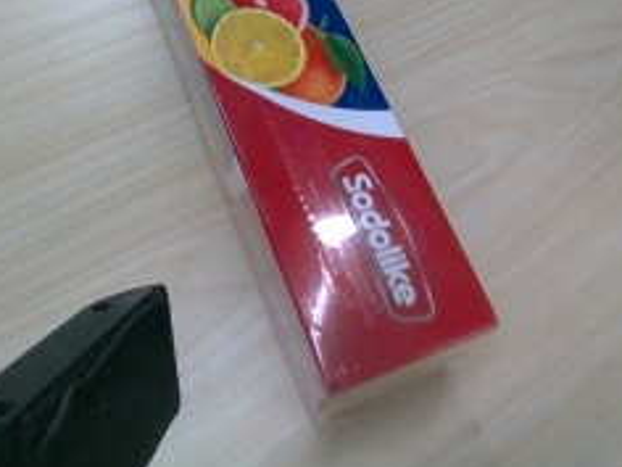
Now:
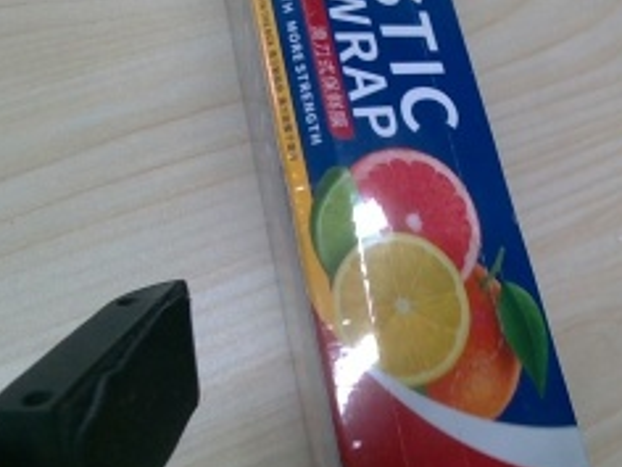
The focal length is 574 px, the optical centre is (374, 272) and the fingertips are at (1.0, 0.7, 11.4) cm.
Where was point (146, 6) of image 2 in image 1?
out of view
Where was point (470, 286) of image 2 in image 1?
[304, 35]
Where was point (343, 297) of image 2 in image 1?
[218, 45]
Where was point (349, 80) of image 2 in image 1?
out of view
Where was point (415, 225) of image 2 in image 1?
[261, 4]
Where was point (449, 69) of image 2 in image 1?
out of view
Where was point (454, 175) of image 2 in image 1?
out of view
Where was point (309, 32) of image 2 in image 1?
out of view
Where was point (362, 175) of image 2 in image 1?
out of view
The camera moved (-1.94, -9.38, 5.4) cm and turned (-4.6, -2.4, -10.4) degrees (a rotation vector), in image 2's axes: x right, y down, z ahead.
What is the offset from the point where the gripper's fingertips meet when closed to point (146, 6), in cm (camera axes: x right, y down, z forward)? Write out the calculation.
Match in image 1: out of view, so can't triangulate
Estimated depth ≈ 18.0 cm
Right of the camera = (x - centre x) × depth / focal length = (146 - 374) × 18.0 / 574 = -7.1 cm
Down from the camera = (y - centre y) × depth / focal length = (6 - 272) × 18.0 / 574 = -8.3 cm
Offset = (right, down, depth) - fingertips = (-7.1, -8.3, 18.0) - (1.0, 0.7, 11.4) = (-8.1, -9.0, 6.6) cm
Between the fingers? no
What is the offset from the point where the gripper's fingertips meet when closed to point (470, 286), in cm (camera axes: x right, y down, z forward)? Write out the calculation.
Match in image 1: (304, 35)
Lens distortion: small
Without the rotation = (304, 35) rotated by (4.6, 2.4, 10.4) degrees = (376, -27)
Shift in y = -27 - 286 = -313 px
Pixels from centre = -27 - 272 = -299 px
Depth = (focal length × move down - pixels from centre × move ahead) / shift = (574 × (-9.38) - (-299) × 5.4) / (-313) = (-5384.12 - (-1614.6)) / (-313) = -3769.52 / (-313) = 12.0 cm
Right of the camera = (x - centre x) × depth / focal length = (470 - 374) × 12.0 / 574 = 2.0 cm
Down from the camera = (y - centre y) × depth / focal length = (286 - 272) × 12.0 / 574 = 0.3 cm
Offset = (right, down, depth) - fingertips = (2.0, 0.3, 12.0) - (1.0, 0.7, 11.4) = (1.0, -0.4, 0.6) cm
Between the fingers? maybe
